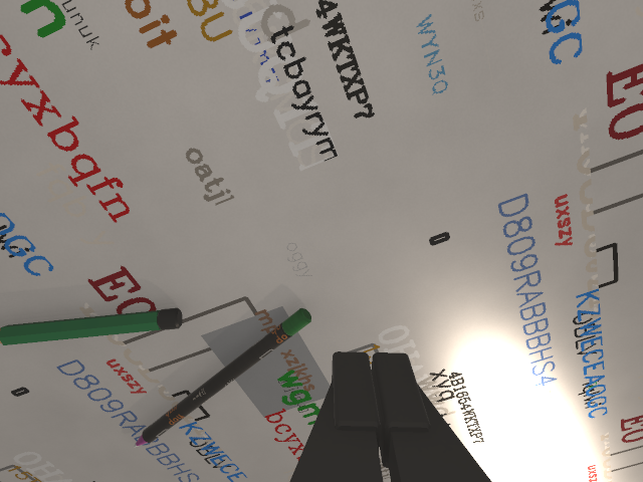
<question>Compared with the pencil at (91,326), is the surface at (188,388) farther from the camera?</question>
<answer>yep</answer>
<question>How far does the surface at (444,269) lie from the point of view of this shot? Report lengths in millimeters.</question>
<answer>About 202 mm.</answer>
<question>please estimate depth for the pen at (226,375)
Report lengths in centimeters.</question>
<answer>Looks like 22 cm.</answer>
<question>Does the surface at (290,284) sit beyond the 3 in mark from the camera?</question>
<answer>yep</answer>
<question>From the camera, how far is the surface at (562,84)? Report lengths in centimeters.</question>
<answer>16 cm.</answer>
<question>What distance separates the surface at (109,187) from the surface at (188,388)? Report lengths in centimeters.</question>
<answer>roughly 12 cm</answer>
